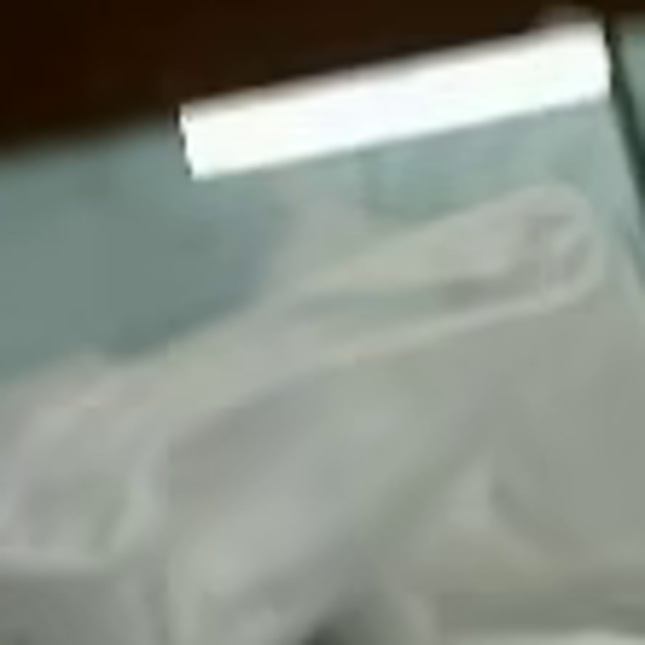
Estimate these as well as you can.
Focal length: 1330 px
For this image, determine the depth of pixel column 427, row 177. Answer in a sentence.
The camera is separated from pixel column 427, row 177 by 43.9 centimetres.
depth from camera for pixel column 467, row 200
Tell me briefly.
The depth at pixel column 467, row 200 is 43.8 centimetres.
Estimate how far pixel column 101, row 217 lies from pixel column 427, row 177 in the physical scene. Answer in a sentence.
The distance of pixel column 427, row 177 from pixel column 101, row 217 is about 10.6 centimetres.
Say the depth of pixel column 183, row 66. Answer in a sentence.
From the lens, pixel column 183, row 66 is about 45.0 centimetres away.
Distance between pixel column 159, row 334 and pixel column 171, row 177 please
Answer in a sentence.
The actual distance between pixel column 159, row 334 and pixel column 171, row 177 is close to 5.5 centimetres.
